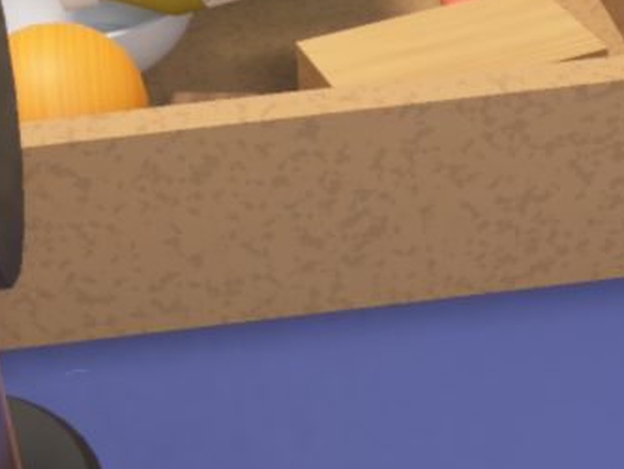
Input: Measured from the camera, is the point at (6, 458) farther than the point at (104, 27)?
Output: no
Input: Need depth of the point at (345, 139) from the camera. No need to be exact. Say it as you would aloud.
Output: forty-five centimetres
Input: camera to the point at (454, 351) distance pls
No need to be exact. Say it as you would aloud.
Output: forty-seven centimetres
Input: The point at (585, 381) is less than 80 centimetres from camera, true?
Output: yes
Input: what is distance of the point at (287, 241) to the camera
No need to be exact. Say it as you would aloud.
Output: forty-seven centimetres
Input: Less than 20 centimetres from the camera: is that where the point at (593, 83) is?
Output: no
